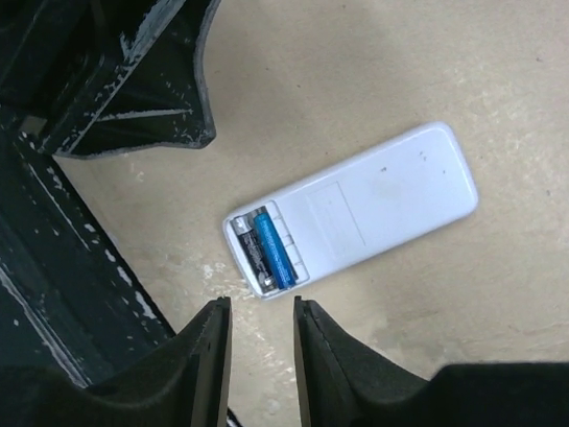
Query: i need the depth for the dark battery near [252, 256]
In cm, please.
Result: 25.2 cm
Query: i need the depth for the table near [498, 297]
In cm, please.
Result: 26.3 cm
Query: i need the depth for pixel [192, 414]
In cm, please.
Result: 7.2 cm
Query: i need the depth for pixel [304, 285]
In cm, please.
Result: 25.0 cm
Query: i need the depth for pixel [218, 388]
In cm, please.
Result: 10.6 cm
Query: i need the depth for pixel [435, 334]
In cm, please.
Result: 26.7 cm
